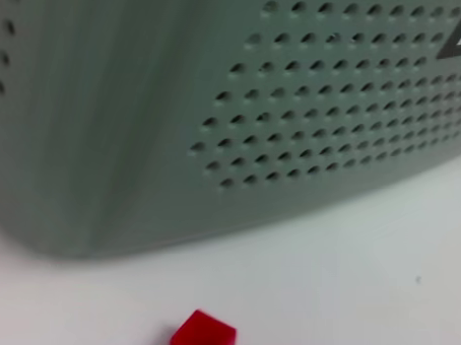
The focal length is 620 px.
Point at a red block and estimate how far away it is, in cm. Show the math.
Location: (203, 334)
Endpoints: (177, 330), (236, 330)
Apparent size = 236 − 177 = 59 px
True size ≈ 1.9 cm
Distance from the camera = focal length × true size / apparent size = 620 × 1.9 / 59 = 20.0 cm
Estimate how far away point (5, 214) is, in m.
0.198
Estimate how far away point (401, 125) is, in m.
0.248
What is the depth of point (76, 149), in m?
0.168
